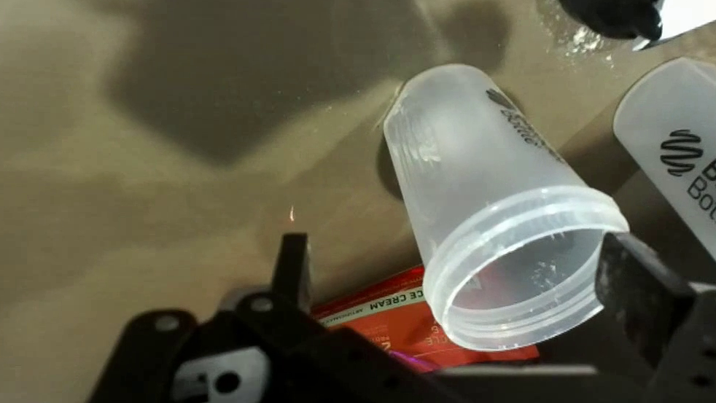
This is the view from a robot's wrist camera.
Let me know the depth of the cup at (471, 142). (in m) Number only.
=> 0.246
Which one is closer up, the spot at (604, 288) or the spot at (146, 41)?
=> spot at (604, 288)
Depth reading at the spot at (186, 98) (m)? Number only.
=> 0.280
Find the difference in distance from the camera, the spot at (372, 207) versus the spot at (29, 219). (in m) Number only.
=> 0.058
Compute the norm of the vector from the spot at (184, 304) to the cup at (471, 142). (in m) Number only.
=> 0.259
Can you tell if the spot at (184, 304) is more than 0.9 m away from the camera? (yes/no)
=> No
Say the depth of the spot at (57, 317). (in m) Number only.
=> 0.376
